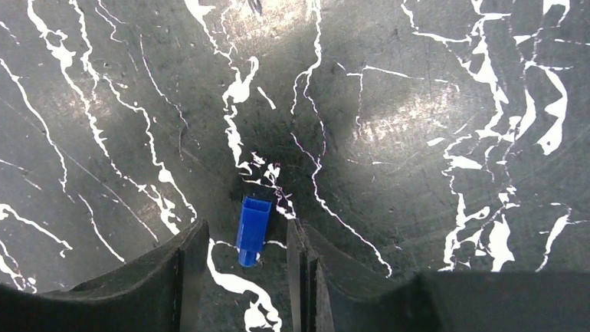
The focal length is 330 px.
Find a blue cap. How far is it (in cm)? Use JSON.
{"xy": [253, 228], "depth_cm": 15.7}
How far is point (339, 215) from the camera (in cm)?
15.9
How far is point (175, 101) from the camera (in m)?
0.148
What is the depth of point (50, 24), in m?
0.142
